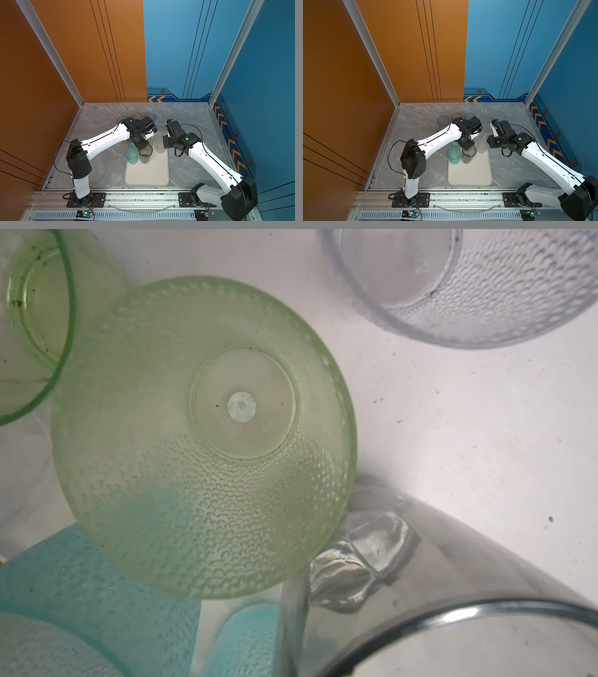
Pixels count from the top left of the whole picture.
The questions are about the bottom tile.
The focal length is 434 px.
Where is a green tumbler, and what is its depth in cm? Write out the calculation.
Pixel: (200, 437)
Edges: (204, 276), (204, 599)
Size in pixels = 599 - 276 = 323 px
Real size ≈ 7.6 cm
Depth = focal length · real size / size in pixels = 434 · 7.6 / 323 = 10.2 cm
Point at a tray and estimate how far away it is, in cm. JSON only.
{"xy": [541, 437], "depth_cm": 20.0}
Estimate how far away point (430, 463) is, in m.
0.206
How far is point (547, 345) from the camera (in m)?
0.189
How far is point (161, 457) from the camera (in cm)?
10.9
